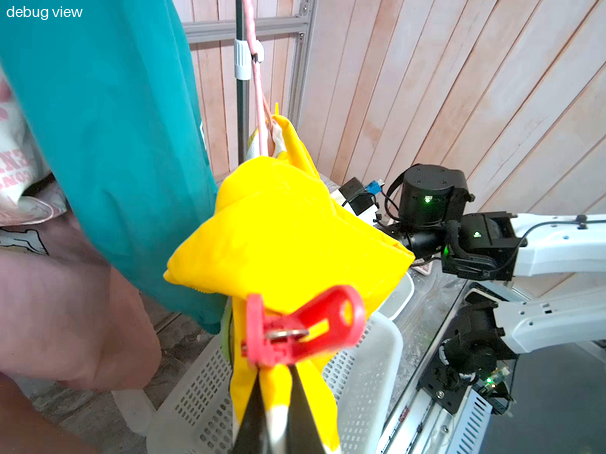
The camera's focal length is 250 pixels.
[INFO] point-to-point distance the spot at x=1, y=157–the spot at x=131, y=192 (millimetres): 72
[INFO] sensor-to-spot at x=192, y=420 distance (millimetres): 378
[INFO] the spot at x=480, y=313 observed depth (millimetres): 475
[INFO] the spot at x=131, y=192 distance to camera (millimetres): 147
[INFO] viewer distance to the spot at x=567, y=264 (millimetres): 332
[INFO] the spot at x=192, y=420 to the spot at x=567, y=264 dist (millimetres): 544
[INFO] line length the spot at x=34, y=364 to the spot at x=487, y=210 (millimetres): 879
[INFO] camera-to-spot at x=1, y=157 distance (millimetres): 131
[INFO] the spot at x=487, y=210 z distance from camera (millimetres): 707
